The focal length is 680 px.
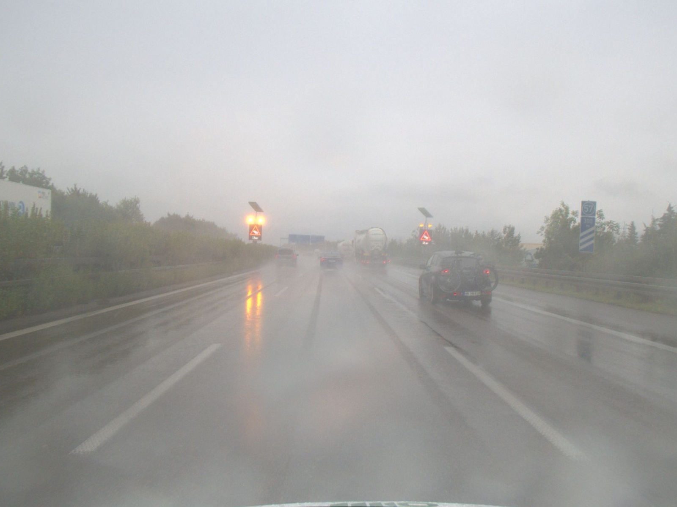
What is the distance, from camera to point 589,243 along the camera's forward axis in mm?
29868

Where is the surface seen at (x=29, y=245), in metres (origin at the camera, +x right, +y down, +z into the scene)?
(-6.67, -0.17, 14.84)

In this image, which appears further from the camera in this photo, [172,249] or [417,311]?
[172,249]

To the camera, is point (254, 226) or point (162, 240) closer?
point (162, 240)

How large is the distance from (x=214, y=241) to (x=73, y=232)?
62.4ft

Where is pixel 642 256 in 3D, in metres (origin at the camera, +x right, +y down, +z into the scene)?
(14.00, 0.15, 31.24)

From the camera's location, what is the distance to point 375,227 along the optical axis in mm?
64602

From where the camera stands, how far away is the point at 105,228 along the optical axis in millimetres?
20902

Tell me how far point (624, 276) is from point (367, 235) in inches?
1425

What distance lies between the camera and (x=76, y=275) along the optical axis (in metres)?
17.1

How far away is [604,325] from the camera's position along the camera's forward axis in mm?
29590

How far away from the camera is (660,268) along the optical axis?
28822mm

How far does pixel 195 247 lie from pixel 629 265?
19468mm

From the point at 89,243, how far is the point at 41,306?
17.2 ft

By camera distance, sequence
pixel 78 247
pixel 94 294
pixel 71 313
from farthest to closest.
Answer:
pixel 78 247 > pixel 94 294 > pixel 71 313

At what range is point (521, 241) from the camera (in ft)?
101

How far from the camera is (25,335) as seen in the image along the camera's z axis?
1200 cm

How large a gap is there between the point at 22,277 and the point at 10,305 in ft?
5.50

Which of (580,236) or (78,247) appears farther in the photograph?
(580,236)

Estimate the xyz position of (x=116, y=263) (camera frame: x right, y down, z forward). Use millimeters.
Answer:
(-6667, 299, 20583)

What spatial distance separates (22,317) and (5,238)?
1.74m

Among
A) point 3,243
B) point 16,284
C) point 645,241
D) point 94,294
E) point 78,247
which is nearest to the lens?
point 3,243

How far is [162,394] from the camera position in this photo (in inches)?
286
